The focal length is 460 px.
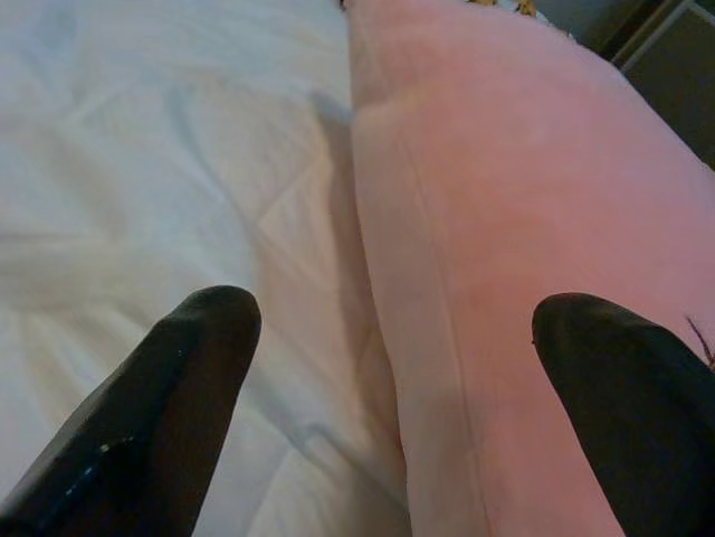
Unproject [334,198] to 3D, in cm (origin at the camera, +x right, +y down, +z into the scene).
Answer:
(-1.9, -5.0, 32.3)

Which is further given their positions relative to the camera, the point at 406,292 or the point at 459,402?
the point at 406,292

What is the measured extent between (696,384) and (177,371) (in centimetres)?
7.7

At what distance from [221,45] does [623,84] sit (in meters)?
0.320

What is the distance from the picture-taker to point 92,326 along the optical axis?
0.646 ft

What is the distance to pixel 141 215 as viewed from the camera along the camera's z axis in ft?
0.791

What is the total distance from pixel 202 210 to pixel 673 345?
0.790ft

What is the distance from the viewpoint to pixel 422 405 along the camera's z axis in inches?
6.98

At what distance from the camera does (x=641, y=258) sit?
178 millimetres

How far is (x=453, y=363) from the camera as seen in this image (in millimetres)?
170

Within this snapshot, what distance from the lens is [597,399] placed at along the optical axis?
3.15 inches

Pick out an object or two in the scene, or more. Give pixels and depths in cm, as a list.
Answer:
- pillow (524, 201): 19.6 cm

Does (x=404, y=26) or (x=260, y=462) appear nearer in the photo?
(x=260, y=462)

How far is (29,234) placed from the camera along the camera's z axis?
0.209 metres

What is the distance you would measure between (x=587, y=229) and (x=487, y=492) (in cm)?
11.2

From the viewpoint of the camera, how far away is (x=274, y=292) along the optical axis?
0.820 feet

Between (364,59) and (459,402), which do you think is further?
(364,59)

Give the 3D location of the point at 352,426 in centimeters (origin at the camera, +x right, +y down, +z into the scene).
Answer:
(-0.5, 8.2, 23.0)
